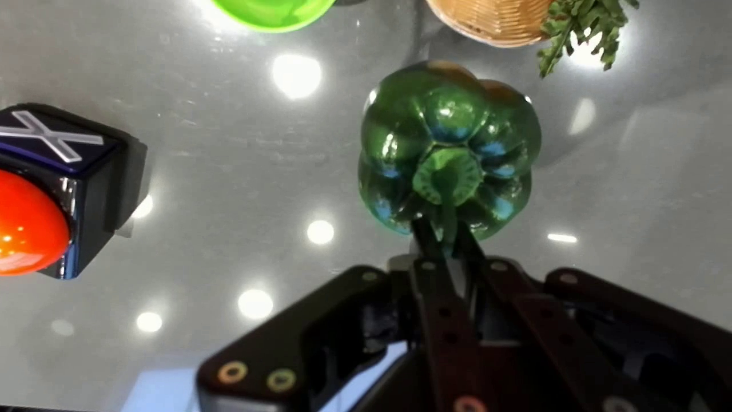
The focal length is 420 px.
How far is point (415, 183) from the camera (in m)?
0.18
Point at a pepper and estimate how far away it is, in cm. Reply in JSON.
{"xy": [450, 130], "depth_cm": 17.5}
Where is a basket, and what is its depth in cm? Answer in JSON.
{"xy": [499, 22], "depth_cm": 29.6}
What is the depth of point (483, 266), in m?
0.13
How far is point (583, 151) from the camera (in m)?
0.40
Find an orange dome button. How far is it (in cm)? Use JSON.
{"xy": [34, 228], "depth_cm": 30.8}
